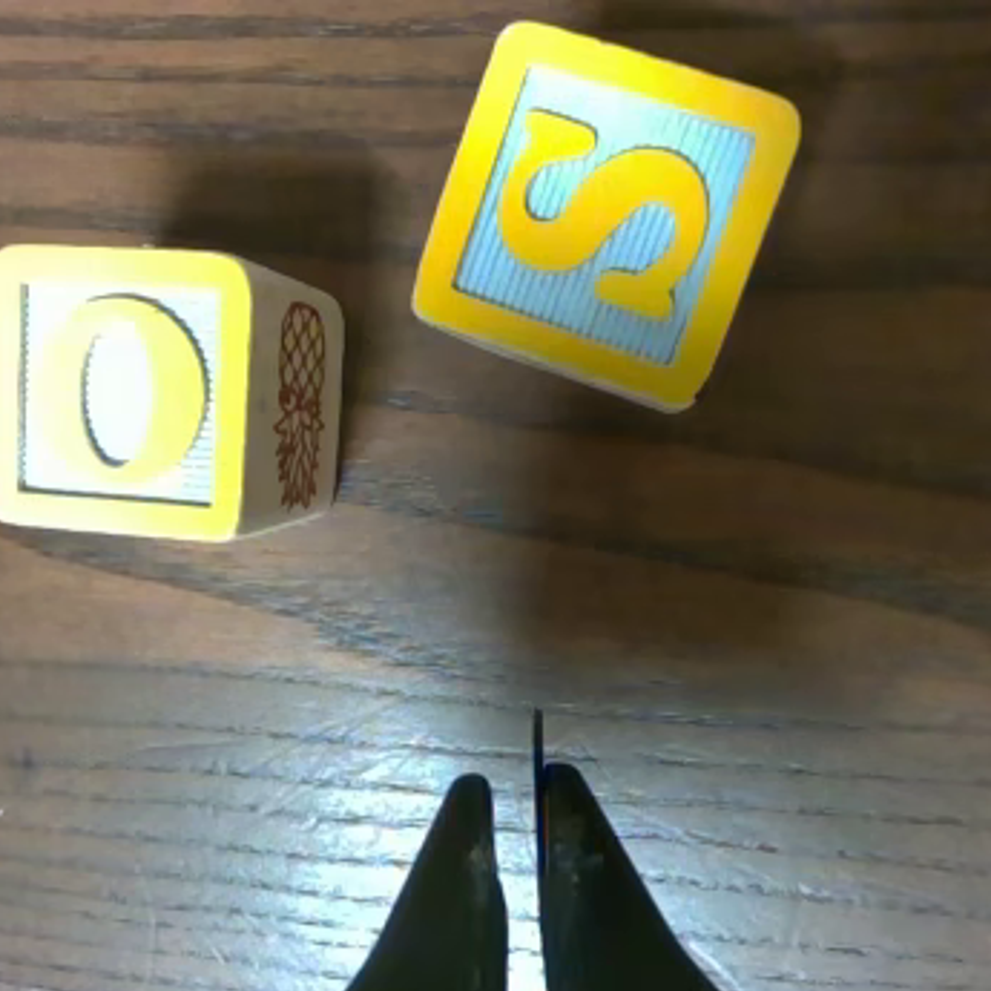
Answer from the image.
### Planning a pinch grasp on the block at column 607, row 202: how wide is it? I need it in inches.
1.2 in.

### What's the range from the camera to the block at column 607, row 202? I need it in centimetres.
8.7 cm.

